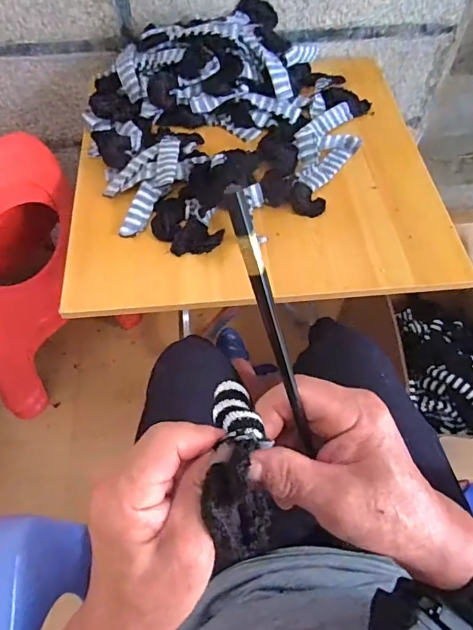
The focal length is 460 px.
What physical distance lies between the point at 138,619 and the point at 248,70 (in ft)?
2.840

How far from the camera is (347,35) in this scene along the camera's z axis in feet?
3.288

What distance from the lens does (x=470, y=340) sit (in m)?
0.977

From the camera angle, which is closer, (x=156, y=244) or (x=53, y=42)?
(x=156, y=244)

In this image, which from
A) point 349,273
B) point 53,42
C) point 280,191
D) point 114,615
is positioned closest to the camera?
point 114,615

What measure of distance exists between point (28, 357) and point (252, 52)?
2.443 feet

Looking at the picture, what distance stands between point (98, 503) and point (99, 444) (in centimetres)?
97.8

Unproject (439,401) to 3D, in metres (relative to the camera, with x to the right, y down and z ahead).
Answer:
(0.419, 0.180, 0.953)

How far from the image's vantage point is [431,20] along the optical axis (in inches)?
39.62

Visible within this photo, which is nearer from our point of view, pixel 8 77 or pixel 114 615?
pixel 114 615

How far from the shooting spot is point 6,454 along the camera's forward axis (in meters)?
1.058

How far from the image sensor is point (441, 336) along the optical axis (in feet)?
3.332

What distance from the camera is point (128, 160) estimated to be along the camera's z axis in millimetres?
789

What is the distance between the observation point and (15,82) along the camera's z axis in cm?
99.1

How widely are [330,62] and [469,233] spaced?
509 millimetres

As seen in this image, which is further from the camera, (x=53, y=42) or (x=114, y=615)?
(x=53, y=42)

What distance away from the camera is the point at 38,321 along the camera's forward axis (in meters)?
0.905

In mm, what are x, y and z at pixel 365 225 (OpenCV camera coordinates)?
(201, -140, 719)

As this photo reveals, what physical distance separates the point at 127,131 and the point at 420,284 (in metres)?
0.563

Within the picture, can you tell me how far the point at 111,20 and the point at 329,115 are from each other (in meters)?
0.471

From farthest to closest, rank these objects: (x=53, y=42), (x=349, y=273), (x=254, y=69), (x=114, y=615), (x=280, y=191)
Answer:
(x=53, y=42)
(x=254, y=69)
(x=280, y=191)
(x=349, y=273)
(x=114, y=615)

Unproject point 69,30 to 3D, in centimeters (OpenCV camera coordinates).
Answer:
(-33.0, -56.5, 91.6)

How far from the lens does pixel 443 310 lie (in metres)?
1.086
